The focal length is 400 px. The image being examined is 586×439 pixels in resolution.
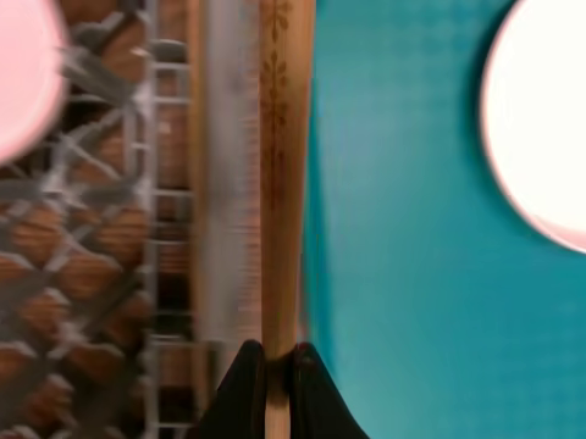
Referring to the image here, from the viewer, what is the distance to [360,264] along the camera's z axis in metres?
0.258

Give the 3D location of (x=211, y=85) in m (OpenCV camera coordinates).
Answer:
(-0.048, -0.079, 0.232)

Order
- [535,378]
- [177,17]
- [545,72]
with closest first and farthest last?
[177,17] < [545,72] < [535,378]

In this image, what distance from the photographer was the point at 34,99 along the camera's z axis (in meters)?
0.165

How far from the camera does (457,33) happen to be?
25.0 cm

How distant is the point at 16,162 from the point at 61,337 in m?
0.109

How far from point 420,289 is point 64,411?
240mm

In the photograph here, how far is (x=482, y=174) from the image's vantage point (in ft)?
0.853

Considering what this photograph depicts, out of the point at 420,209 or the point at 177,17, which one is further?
the point at 420,209

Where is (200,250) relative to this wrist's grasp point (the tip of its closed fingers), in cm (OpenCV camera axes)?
(-5.1, -1.5, 14.3)

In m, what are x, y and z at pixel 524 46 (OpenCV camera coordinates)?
(0.143, -0.107, 0.250)

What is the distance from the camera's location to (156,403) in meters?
0.244

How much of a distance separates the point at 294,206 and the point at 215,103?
0.183 metres

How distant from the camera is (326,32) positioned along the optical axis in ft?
0.796

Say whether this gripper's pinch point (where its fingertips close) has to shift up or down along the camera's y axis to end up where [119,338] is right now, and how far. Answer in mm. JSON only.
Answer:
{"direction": "down", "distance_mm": 40}

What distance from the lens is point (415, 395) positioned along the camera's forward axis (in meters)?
0.270

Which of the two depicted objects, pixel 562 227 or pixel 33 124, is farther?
pixel 562 227

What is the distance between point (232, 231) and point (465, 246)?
152 millimetres

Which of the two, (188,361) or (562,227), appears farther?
(562,227)

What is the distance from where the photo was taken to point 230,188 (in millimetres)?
238

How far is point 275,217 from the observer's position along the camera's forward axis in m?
0.070

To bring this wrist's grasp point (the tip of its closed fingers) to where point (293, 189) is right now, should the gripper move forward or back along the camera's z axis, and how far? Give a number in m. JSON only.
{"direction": "back", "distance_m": 0.028}

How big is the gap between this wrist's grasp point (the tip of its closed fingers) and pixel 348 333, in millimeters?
176

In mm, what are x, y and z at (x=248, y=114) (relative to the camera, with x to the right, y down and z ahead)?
(-27, -63, 235)

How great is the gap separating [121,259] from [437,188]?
203mm

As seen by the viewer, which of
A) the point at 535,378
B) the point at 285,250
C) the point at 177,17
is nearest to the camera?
the point at 285,250

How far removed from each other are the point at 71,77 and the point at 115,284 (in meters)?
0.125
